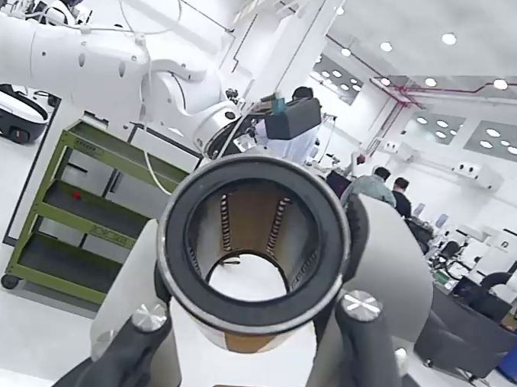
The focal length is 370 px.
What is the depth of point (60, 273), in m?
1.573
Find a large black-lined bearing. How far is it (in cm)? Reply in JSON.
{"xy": [262, 206], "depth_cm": 11.4}
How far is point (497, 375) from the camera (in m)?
3.558
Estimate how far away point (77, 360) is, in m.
1.388
